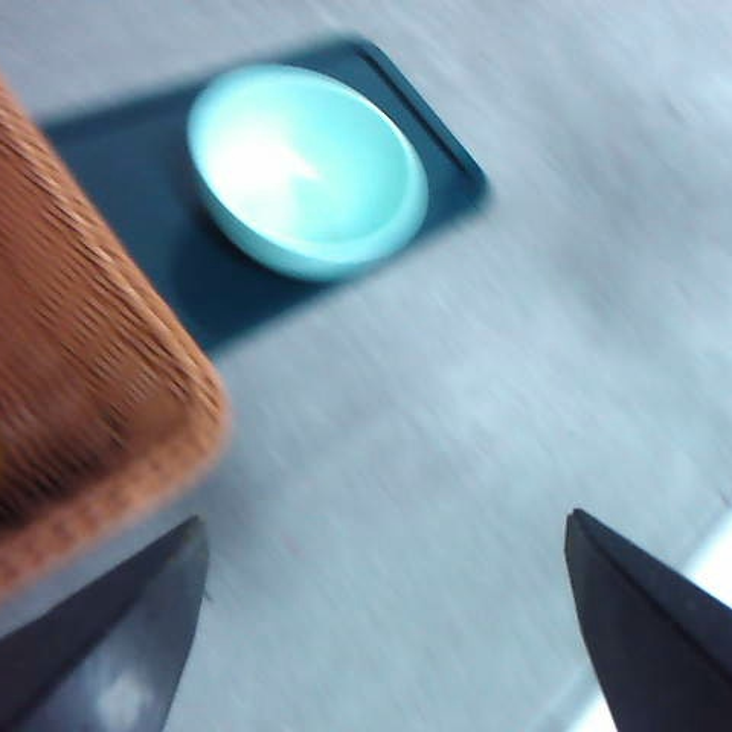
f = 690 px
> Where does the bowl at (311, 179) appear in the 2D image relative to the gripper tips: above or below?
Above.
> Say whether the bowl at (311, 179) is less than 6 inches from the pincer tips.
No.
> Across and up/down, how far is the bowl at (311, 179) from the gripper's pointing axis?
1.9 inches to the left, then 1.2 inches up.
